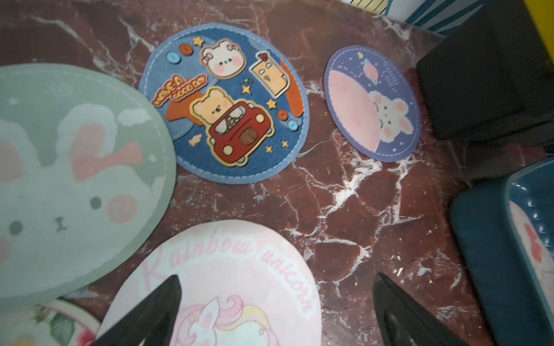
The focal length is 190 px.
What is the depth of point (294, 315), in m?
0.184
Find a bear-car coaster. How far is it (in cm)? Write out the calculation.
Location: (222, 85)
Edges: (190, 28), (268, 177)
Apparent size = √((268 - 190)² + (177 - 28)²) = 168 px
Physical size ≈ 18.1 cm
Depth = focal length · physical size / apparent size = 190 · 18.1 / 168 = 20.5 cm
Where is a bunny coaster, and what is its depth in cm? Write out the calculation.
Location: (87, 156)
Edges: (87, 70), (87, 283)
Apparent size = 283 - 70 = 213 px
Physical size ≈ 16.9 cm
Depth = focal length · physical size / apparent size = 190 · 16.9 / 213 = 15.1 cm
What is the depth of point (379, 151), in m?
0.268
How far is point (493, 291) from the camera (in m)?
0.238
